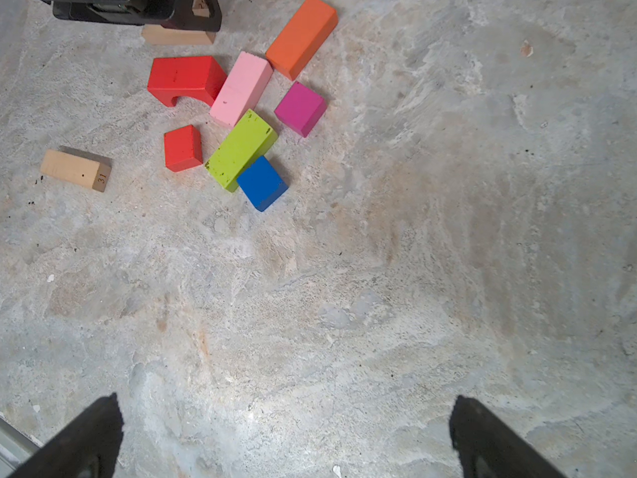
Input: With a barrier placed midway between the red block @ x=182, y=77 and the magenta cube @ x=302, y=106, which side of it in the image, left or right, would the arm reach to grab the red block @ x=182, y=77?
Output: left
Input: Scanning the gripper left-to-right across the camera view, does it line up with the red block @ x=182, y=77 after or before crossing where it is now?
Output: before
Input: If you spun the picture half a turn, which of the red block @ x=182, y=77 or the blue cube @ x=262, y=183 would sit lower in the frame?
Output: the red block
